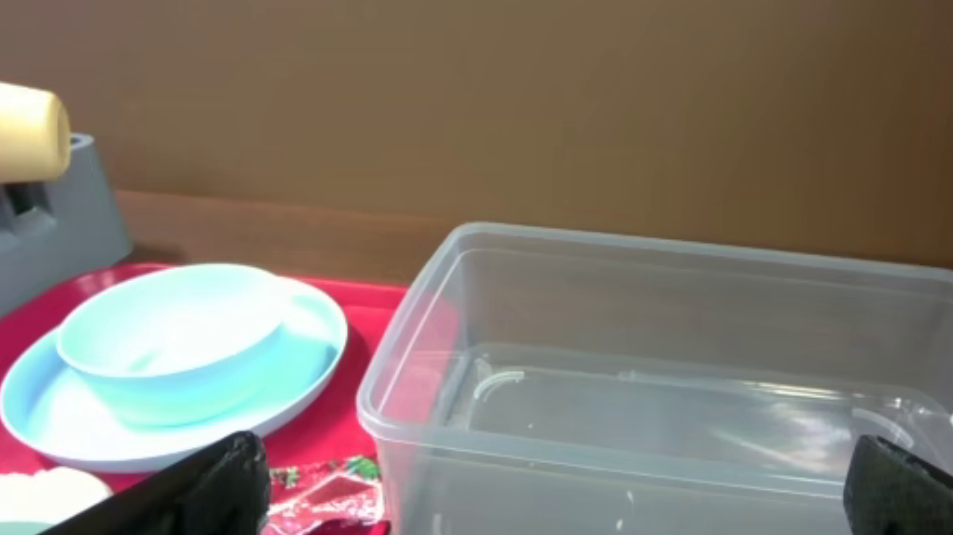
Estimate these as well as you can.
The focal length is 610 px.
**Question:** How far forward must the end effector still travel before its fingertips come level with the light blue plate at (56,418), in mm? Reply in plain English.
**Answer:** The light blue plate at (56,418) lies ahead of the gripper tips, along the gripper axis, by 183 millimetres.

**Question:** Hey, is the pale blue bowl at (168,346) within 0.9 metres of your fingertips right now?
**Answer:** Yes

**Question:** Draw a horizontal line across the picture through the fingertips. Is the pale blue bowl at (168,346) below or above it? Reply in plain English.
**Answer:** The pale blue bowl at (168,346) appears above the fingertips in the picture.

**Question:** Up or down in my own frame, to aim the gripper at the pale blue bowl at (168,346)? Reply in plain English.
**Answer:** To aim directly at the pale blue bowl at (168,346), the end effector must shift, in its own frame, down.

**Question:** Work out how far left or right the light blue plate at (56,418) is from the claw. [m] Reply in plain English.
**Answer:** Lining my fingers up with the light blue plate at (56,418) takes a sideways move of 0.275 metres to the left.

